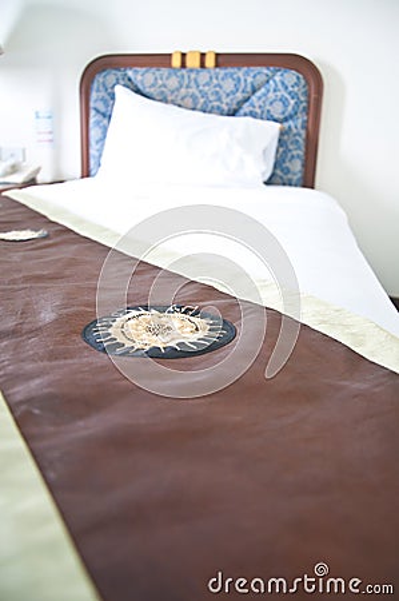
**What's the end-to-end length of the wooden headboard frame, in feet? Number only.**
3.4

**the gold metal accent on headboard @ (192, 60) vs the white pillow, which is bigger irl**
white pillow

**How much length does the headboard @ (214, 95) have, in feet? Number only.**
3.4

